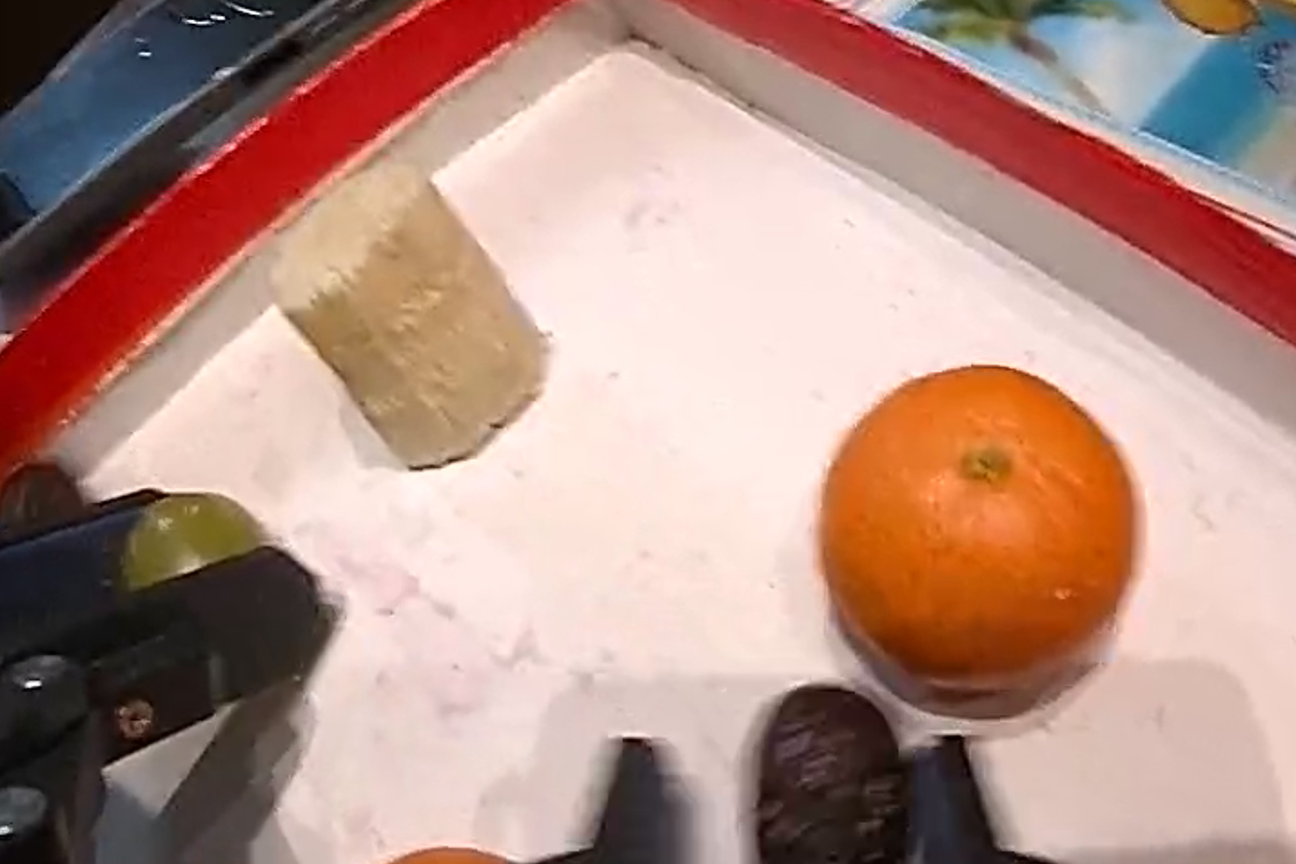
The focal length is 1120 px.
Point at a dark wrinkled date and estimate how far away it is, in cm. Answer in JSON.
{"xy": [832, 775], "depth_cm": 11.5}
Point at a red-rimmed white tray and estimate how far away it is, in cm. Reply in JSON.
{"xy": [752, 211], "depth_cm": 18.2}
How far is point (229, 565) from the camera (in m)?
0.134
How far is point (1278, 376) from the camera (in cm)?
13.9
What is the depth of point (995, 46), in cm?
20.3
